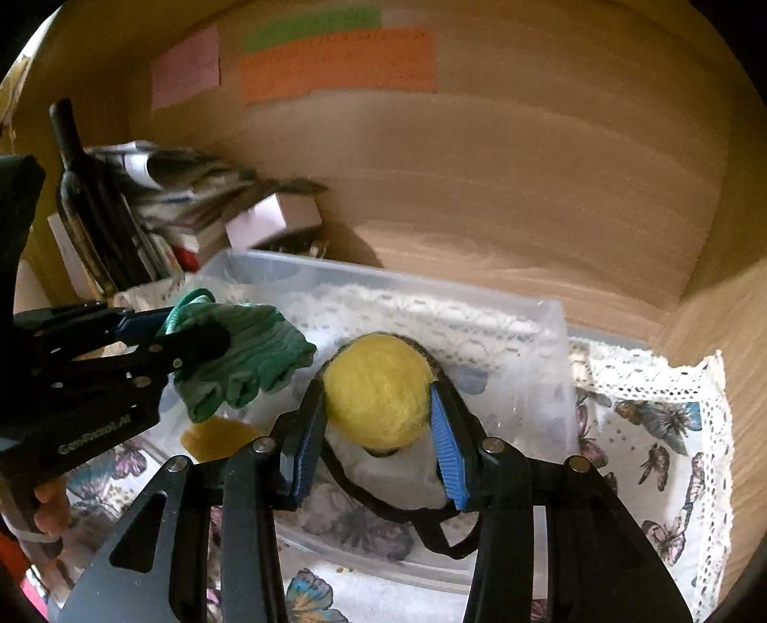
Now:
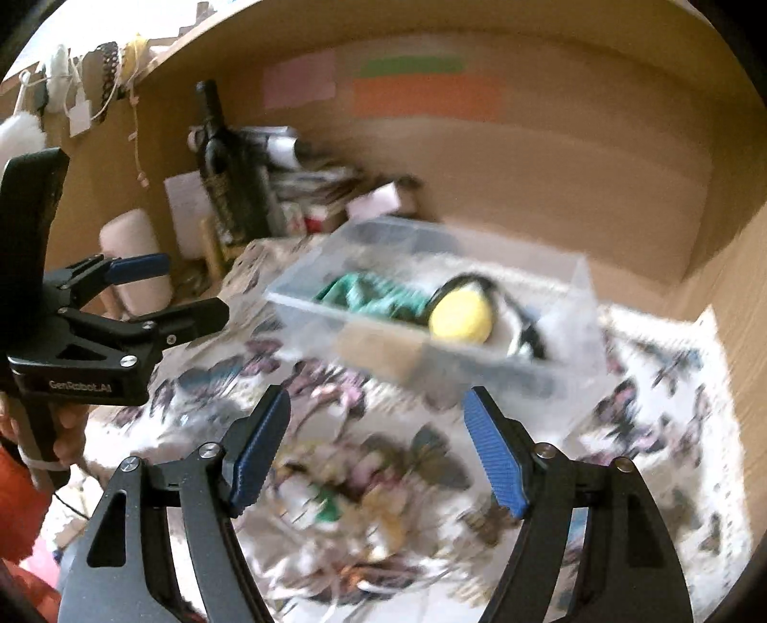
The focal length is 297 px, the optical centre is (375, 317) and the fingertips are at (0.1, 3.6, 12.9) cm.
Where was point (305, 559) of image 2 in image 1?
out of view
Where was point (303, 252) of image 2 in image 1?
[174, 299]
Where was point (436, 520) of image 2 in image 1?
out of view
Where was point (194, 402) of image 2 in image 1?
[80, 506]
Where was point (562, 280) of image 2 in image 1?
[523, 316]
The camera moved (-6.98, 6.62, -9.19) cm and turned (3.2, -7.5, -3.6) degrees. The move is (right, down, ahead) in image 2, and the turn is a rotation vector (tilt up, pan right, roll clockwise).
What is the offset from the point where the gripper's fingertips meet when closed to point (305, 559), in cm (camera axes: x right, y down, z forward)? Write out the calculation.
Same point in image 1: out of view, so can't triangulate
Depth by eye: about 12.4 cm
Right of the camera: about -4.0 cm
Down from the camera: about 13.9 cm
Offset = (right, down, depth) - fingertips = (-4.0, 13.9, 12.4) - (0.1, 3.6, 12.9) = (-4.1, 10.3, -0.5) cm
Would the fingertips close on that exact spot? no
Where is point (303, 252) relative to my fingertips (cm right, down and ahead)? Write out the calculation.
Same point in image 1: (174, 299)
Lens distortion: too large to triangulate
Depth by eye: about 35.4 cm
Right of the camera: about -9.0 cm
Down from the camera: about -8.1 cm
Offset = (right, down, depth) - fingertips = (-9.0, -8.1, 35.4) - (0.1, 3.6, 12.9) = (-9.1, -11.7, 22.5) cm
Would the fingertips close on that exact spot? no
